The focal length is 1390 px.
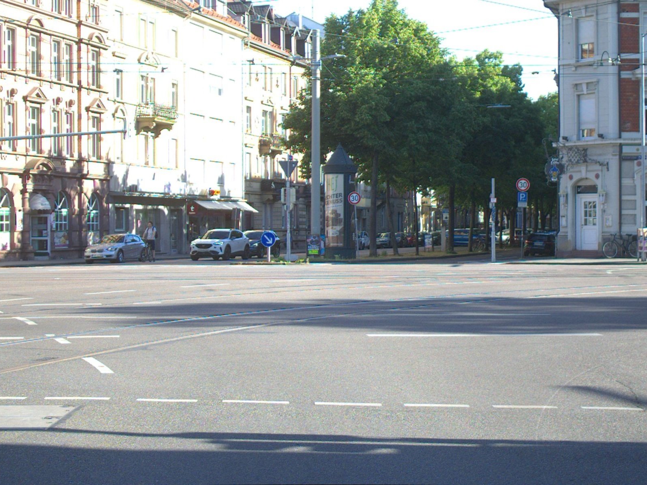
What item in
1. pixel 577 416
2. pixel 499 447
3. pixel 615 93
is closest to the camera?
pixel 499 447

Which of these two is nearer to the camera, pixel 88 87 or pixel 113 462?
pixel 113 462

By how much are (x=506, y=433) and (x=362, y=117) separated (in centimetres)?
5908

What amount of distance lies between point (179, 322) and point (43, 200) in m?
50.5

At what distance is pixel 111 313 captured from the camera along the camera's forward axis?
20262mm

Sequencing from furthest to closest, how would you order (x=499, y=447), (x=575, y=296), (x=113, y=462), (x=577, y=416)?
(x=575, y=296) > (x=577, y=416) > (x=499, y=447) > (x=113, y=462)

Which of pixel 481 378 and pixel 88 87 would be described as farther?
pixel 88 87

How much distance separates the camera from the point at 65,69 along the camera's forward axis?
233 ft

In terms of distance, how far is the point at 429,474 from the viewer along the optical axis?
8.16 m

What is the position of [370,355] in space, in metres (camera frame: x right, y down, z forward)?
(0.49, 1.19, 14.68)

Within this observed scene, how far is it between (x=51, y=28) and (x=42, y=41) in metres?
1.00

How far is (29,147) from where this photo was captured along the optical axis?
220 feet

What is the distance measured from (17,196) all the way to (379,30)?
763 inches

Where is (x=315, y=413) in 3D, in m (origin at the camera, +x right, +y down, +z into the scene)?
(-0.06, 1.28, 10.41)

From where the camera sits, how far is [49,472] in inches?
315

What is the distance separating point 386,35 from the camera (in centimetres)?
6830

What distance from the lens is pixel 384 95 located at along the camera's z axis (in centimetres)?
6608

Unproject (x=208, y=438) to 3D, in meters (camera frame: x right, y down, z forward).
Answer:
(-0.77, 1.30, 9.28)

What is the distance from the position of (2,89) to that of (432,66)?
2141 centimetres

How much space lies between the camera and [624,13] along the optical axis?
189 feet

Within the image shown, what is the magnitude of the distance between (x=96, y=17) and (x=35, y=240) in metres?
13.4

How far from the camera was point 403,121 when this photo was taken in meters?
70.6

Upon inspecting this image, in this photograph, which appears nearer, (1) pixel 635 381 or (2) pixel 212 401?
(2) pixel 212 401
